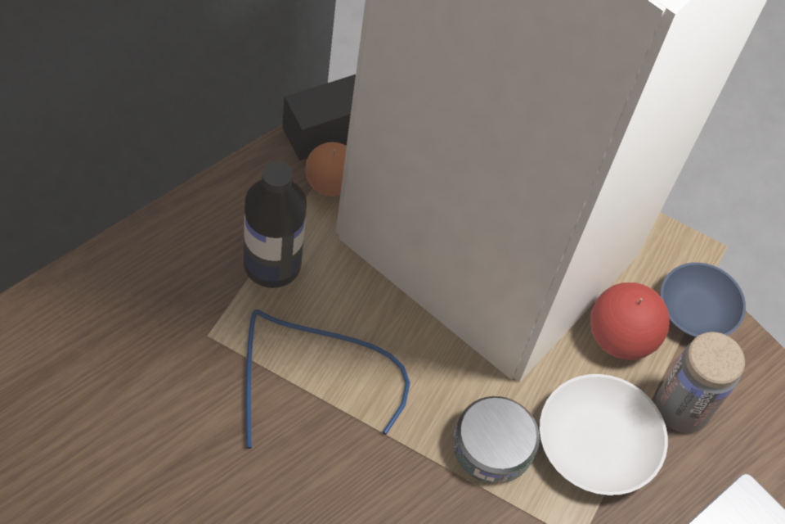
Depth of pixel 193,168 minus depth of pixel 634,341? Give it in meters.
Answer:
About 0.58 meters
How far away does the block located at 318,115 sit from the point where this was shot? Give it in meters.
Answer:
About 1.54 meters
Check which of pixel 761,159 and the jar located at 700,381 is farther from the camera.
Answer:
Pixel 761,159
At what distance from the camera does the bottle located at 274,228 appear? Give it in meters.
Answer:
About 1.39 meters
Say the depth of pixel 339,139. Give it in meters.
Answer:
About 1.58 meters
How far off is pixel 419,255 from whoever took this picture? Give it in meters.
Answer:
About 1.43 meters
From the camera, how far is pixel 594,382? Give it in meters.
Answer:
About 1.45 meters
